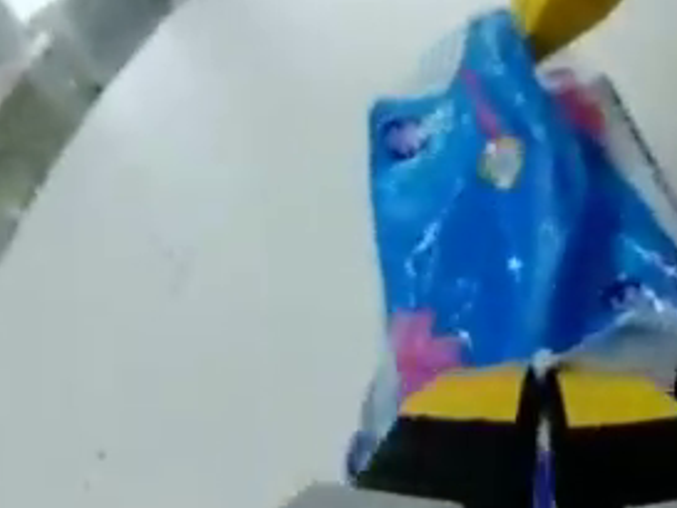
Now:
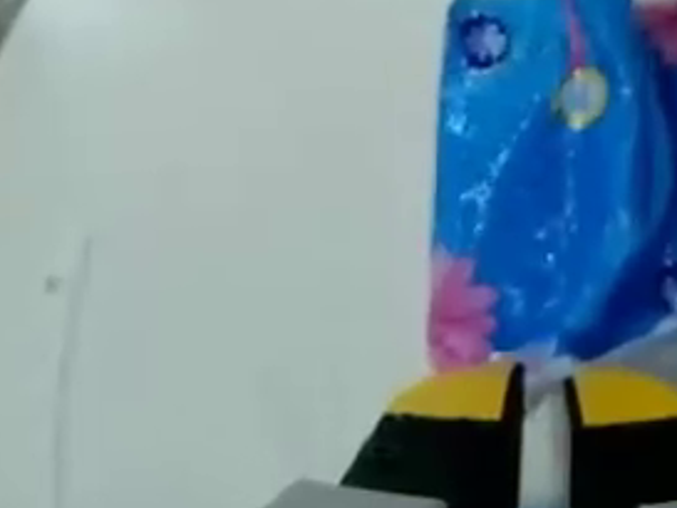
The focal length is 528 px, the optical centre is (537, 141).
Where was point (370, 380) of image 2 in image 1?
[370, 263]
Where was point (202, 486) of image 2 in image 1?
[263, 336]
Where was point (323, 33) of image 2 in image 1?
[361, 112]
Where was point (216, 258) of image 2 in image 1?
[293, 222]
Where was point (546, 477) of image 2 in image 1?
hidden
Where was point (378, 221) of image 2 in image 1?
hidden
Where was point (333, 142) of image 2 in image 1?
[364, 163]
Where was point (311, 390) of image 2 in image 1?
[339, 273]
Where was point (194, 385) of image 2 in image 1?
[270, 284]
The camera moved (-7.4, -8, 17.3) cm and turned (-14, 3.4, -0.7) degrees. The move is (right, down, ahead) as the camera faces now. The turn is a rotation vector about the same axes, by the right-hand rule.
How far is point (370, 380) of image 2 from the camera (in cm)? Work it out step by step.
In image 1: (370, 263)
Lens distortion: too large to triangulate
Estimated depth ≈ 15.3 cm
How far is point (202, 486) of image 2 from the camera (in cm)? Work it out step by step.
In image 1: (263, 336)
Lens distortion: too large to triangulate
Estimated depth ≈ 13.9 cm
